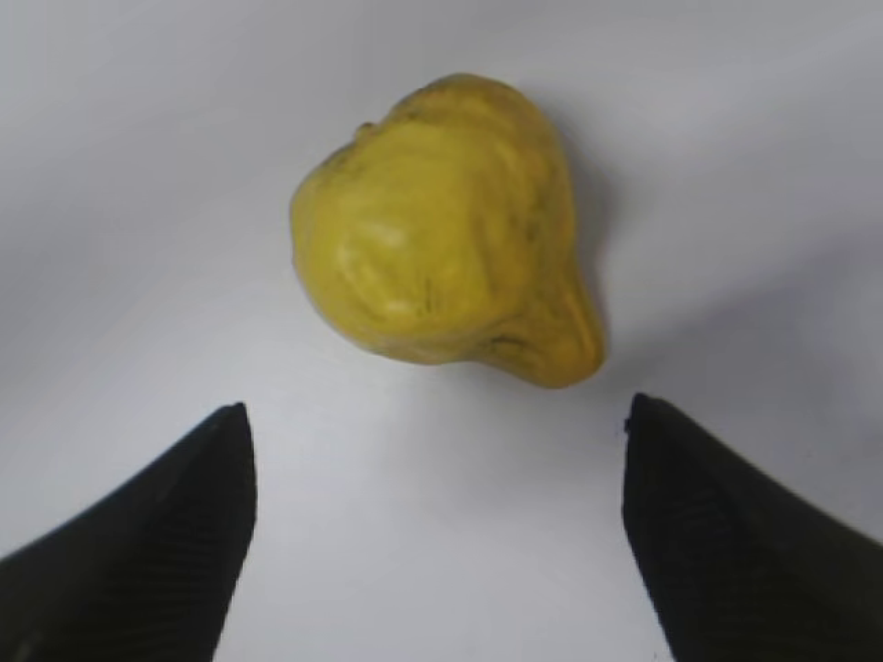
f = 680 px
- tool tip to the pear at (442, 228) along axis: 2.6 cm
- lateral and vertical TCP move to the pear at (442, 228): right by 0.1 cm, up by 3.3 cm
